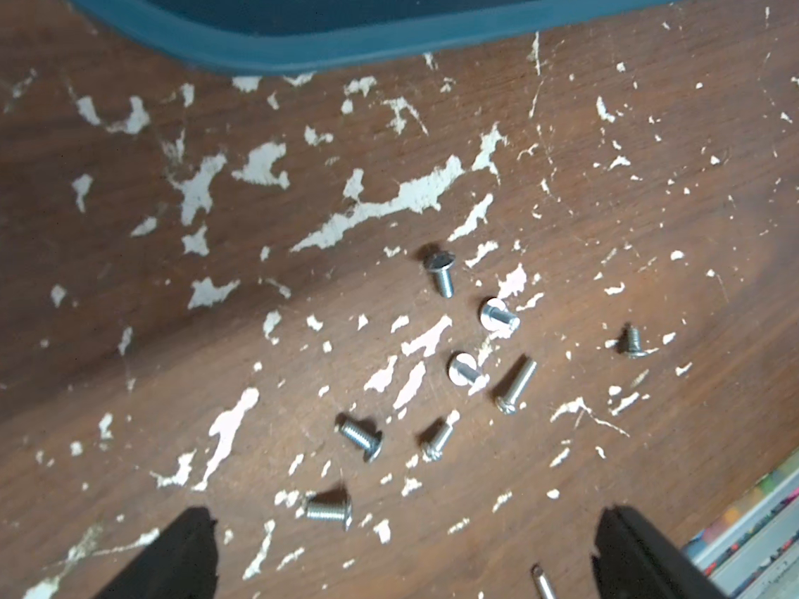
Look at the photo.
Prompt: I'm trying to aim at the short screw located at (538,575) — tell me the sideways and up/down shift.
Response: Correction is 0.062 m right and 0.127 m down.

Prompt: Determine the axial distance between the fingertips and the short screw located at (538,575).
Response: 0.069 m more.

